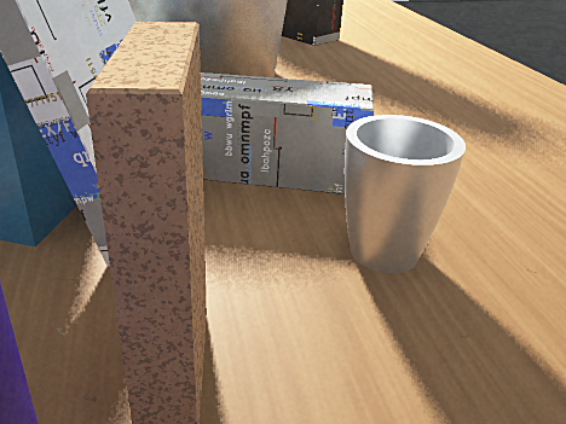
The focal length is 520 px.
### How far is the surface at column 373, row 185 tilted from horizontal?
around 85°

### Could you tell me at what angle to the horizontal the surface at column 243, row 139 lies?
around 90°

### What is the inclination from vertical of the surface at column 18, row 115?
around 0°

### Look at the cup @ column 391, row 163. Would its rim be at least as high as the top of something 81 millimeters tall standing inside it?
no

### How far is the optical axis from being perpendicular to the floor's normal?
around 34°

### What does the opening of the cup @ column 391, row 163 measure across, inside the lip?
around 38 millimeters

